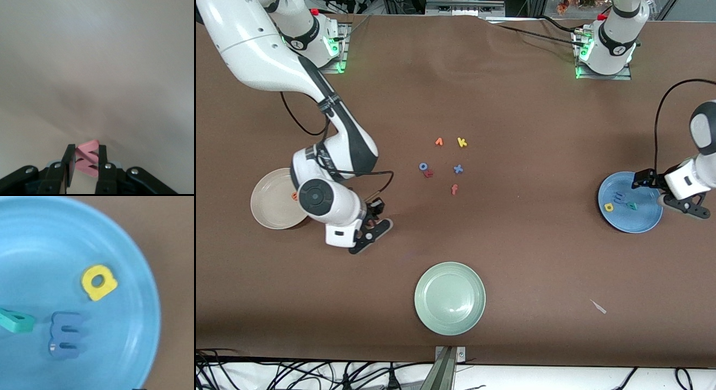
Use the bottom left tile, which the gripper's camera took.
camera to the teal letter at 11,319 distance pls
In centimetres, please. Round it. 23 cm
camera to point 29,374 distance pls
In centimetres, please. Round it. 26 cm
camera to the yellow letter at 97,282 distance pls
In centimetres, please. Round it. 26 cm
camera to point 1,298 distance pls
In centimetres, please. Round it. 24 cm
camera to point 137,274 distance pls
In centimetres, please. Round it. 26 cm
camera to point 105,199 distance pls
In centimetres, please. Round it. 26 cm
